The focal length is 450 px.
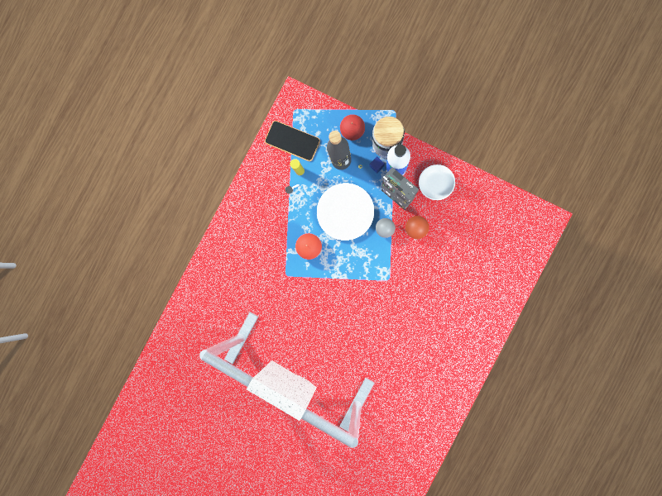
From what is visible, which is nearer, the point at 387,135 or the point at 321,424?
the point at 321,424

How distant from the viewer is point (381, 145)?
121.9 cm

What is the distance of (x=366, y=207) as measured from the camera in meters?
1.32

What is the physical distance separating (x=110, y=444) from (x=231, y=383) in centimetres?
41.8

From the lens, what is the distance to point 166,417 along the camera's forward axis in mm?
1350

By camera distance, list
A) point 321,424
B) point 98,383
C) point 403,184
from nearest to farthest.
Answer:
1. point 321,424
2. point 403,184
3. point 98,383

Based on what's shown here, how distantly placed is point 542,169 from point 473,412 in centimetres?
120.8

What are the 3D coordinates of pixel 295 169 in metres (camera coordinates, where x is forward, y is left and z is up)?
(1.272, 0.102, 0.224)

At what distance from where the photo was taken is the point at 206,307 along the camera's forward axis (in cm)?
135.9

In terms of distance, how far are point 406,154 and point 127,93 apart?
186.2cm

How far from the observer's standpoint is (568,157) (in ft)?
7.09

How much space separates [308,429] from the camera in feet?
4.29

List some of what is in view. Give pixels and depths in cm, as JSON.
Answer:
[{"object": "ball", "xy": [417, 227], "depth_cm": 124.8}, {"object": "bowl", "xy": [437, 182], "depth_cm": 131.2}, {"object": "plate", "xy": [345, 212], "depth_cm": 133.2}, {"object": "phone", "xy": [292, 140], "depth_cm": 135.5}]

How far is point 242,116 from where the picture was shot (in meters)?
2.33

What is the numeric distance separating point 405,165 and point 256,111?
1.35 metres

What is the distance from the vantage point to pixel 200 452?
1334 millimetres

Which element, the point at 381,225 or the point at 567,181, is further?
the point at 567,181

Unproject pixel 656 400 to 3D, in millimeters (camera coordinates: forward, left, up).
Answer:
(2062, -1494, -700)
